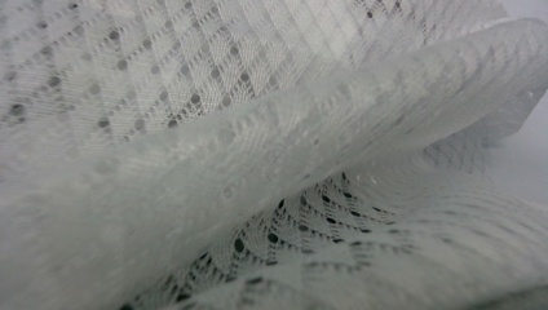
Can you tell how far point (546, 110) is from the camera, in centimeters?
about 14.2 cm
